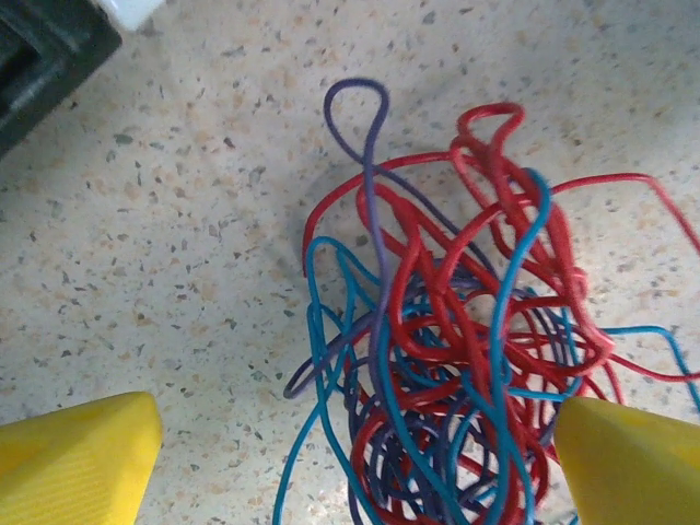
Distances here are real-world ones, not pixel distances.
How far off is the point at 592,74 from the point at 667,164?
40 mm

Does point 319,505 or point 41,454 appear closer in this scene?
point 41,454

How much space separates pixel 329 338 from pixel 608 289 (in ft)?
0.31

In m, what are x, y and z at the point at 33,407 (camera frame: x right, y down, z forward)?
(-0.090, 0.042, 0.120)

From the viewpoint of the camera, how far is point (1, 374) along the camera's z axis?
4.68 inches

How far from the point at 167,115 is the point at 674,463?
0.14 m

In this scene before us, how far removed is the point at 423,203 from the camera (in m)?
0.13

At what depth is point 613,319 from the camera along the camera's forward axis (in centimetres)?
14.0

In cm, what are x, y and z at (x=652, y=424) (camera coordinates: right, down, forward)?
(5.4, 2.9, 7.5)

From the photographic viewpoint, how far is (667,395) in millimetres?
144

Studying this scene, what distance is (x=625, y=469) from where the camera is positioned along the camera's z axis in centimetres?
7.1

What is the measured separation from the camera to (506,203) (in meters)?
0.09

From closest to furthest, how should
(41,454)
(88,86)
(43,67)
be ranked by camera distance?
(41,454) < (43,67) < (88,86)

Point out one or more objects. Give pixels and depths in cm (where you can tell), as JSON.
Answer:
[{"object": "cables", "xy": [459, 362]}, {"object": "counter", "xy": [165, 219], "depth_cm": 12.2}]

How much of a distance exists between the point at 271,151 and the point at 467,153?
0.06 meters

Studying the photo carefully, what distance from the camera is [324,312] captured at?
0.13 m

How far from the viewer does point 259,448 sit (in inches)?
5.05

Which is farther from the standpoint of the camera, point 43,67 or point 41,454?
point 43,67
